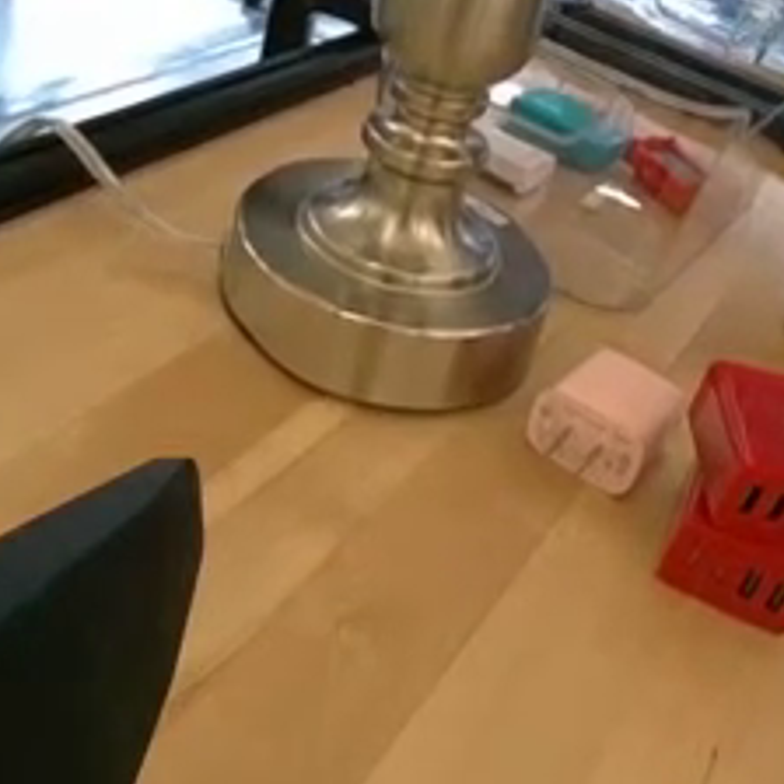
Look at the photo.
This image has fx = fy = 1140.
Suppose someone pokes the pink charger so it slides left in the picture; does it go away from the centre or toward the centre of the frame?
toward the centre

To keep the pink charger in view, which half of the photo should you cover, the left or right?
left

